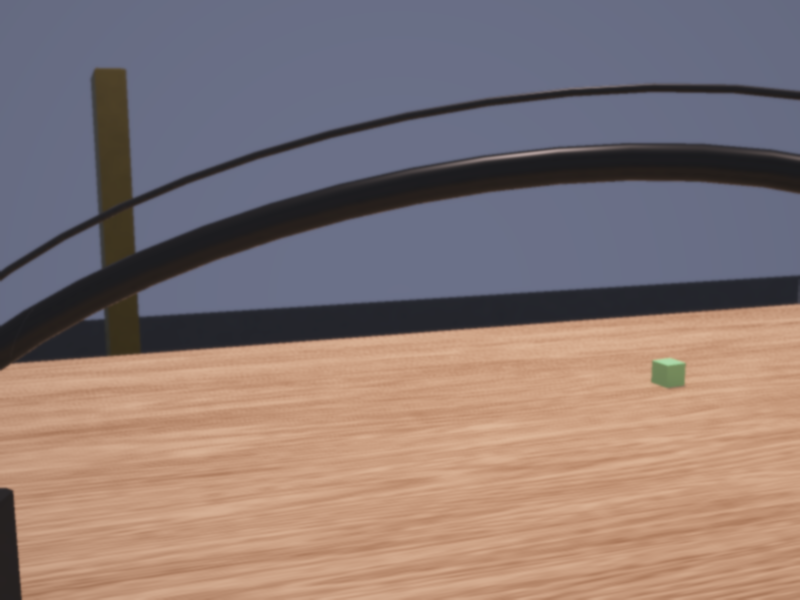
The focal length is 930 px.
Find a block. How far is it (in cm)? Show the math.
Location: (668, 373)
Edge pixels: (651, 373), (684, 373)
Size in the image = 684 - 651 = 33 px
True size ≈ 2.4 cm
Distance = focal length * true size / size in the image = 930 * 2.4 / 33 = 67.6 cm
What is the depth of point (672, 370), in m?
0.70
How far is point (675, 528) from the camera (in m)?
0.45
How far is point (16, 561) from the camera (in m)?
0.37
